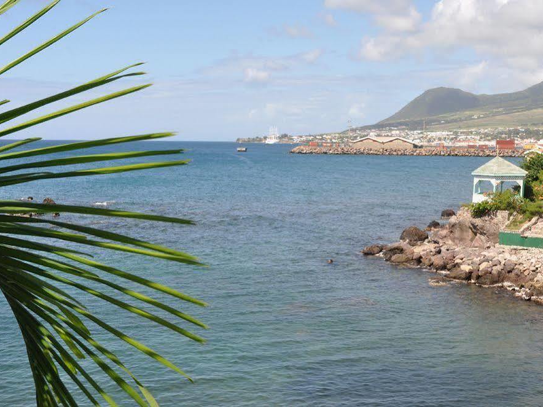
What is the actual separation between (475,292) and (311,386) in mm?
12086

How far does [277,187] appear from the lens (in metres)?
75.1

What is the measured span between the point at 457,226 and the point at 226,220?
17734 millimetres

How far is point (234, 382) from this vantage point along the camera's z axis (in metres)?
16.5

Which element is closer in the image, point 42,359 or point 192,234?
point 42,359

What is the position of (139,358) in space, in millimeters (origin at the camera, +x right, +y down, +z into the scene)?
(-3968, 4644, 18476)

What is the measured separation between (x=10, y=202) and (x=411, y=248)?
104ft

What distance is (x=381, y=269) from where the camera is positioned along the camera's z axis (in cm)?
2991

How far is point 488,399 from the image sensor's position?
1558 centimetres

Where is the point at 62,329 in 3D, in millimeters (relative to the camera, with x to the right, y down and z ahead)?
(-668, 403, 1974)

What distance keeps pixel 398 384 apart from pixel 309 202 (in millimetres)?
42456

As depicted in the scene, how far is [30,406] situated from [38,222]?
15.4 meters

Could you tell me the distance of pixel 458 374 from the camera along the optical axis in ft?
56.4

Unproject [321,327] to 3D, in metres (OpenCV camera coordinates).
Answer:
(1.73, 4.28, 21.09)

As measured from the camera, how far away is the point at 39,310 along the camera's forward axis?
1.83m

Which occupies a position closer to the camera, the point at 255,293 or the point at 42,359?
the point at 42,359

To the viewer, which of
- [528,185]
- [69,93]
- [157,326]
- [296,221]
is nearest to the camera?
[69,93]

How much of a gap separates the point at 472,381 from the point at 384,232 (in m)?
23.5

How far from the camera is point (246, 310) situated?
22696mm

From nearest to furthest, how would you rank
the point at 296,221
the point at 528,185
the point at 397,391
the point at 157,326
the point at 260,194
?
the point at 397,391, the point at 157,326, the point at 528,185, the point at 296,221, the point at 260,194

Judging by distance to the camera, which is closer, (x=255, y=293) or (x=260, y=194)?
(x=255, y=293)

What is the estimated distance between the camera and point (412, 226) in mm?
36739

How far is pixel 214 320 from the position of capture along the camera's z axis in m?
21.6
